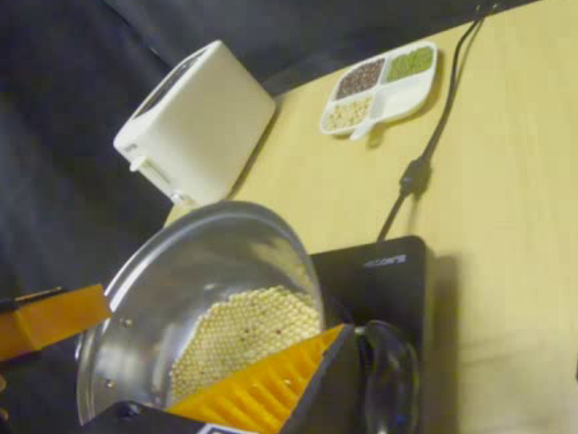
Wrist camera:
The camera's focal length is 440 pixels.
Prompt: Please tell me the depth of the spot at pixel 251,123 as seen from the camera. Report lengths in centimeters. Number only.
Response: 60.1

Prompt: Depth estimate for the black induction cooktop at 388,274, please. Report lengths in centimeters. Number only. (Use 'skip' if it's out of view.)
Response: 28.1

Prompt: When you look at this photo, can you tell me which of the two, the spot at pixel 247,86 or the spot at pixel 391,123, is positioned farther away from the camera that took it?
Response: spot at pixel 247,86

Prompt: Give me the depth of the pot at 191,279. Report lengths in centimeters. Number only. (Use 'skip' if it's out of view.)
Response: 39.7

